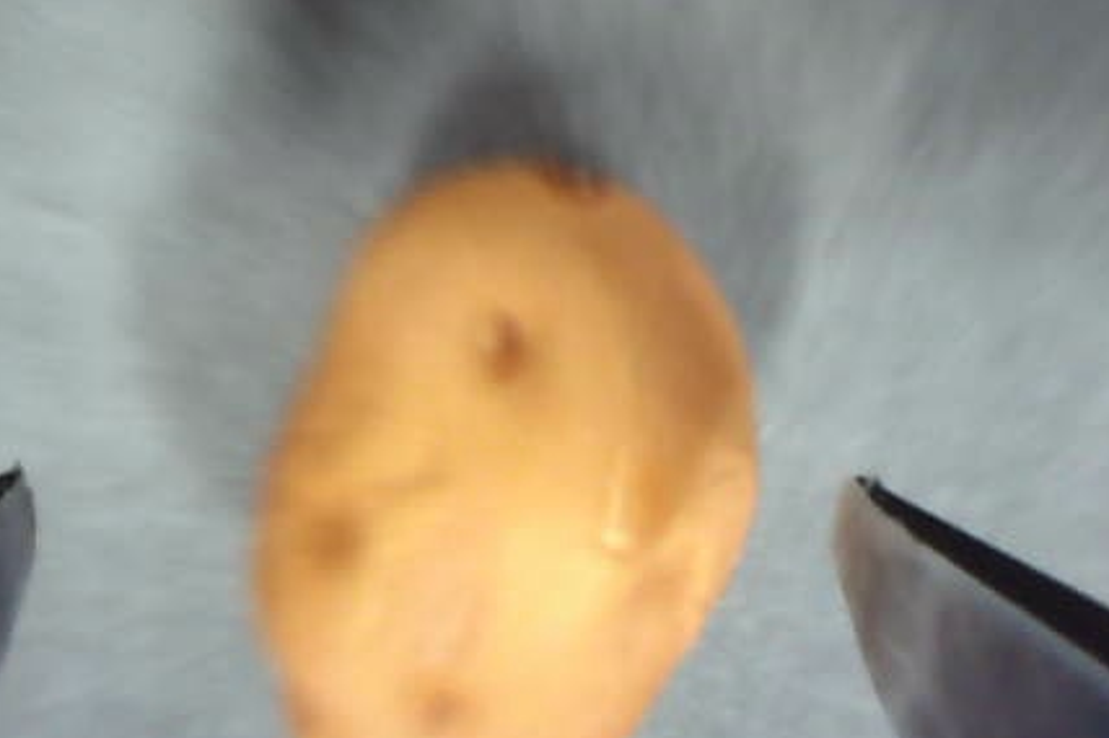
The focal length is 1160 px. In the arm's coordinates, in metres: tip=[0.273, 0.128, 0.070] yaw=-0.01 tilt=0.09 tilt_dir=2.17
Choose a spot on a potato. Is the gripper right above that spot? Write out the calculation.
Potato: at (503, 485)
Going straight down, the gripper lands at: (461, 442)
Error right in the image ≈ 0.006 m
Error up in the image ≈ -0.005 m
Image right, in the arm's axes = (cos(yaw), sin(yaw)) = (cos(-0.01), sin(-0.01)) = (1.000, -0.010)
Image up, in the arm's axes = (-sin(yaw), cos(yaw)) = (0.010, 1.000)
Move = error right × image right + error up × image up = 0.006 × (1.000, -0.010) + (-0.005) × (0.010, 1.000) = (0.006, -0.005) m
Target = tip + move = (0.273, 0.128) + (0.006, -0.005) = (0.279, 0.123) m
Length of the move = √(0.006² + (-0.005)²) = 0.008 m
Lined up (within 0.02 m)? 0.008 < 0.02, so yes
